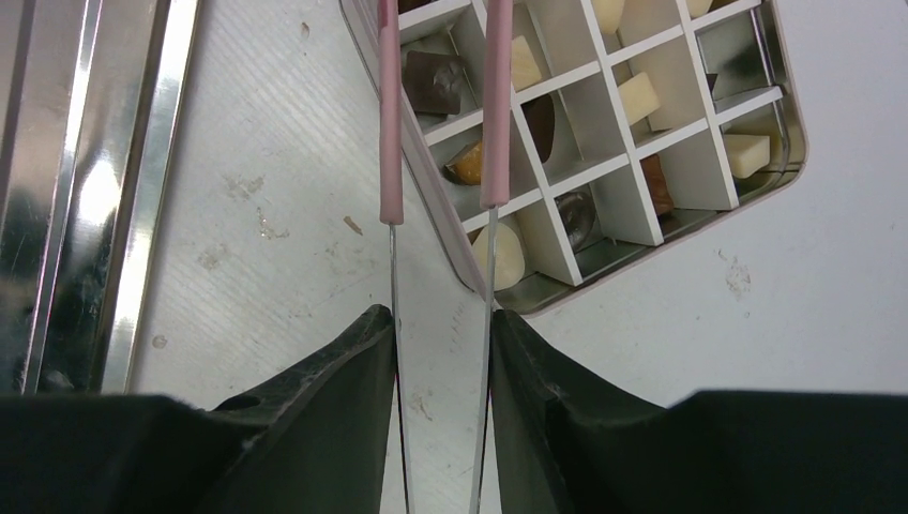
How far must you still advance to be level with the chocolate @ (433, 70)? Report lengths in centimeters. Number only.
11.8
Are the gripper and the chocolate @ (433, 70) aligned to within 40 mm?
yes
